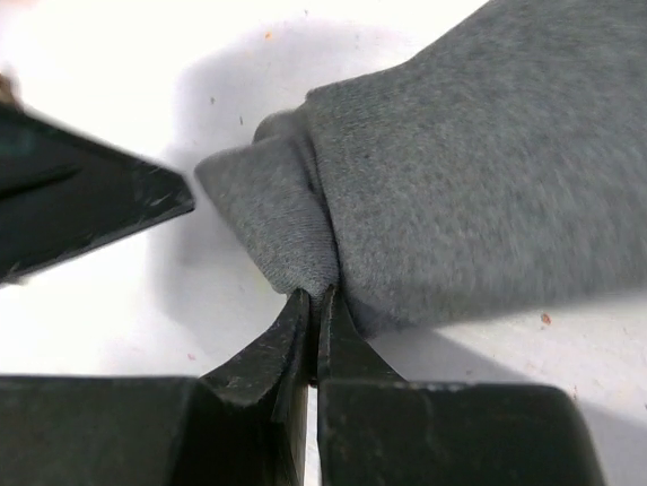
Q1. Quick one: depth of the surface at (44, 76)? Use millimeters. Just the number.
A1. 356

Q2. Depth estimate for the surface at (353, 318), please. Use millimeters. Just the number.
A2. 145

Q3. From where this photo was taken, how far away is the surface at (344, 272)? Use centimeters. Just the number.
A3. 14

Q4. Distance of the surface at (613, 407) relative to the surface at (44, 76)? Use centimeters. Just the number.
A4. 42

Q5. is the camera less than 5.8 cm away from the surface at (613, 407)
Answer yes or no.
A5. No.

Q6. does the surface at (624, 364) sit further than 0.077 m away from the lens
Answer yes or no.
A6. Yes.

